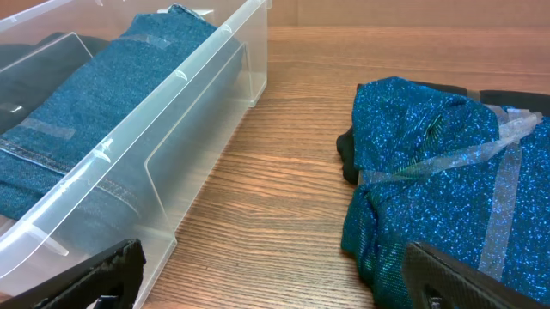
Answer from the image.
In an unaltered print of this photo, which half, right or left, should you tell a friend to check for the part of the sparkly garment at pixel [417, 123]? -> right
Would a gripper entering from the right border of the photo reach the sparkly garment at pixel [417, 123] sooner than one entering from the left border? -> yes
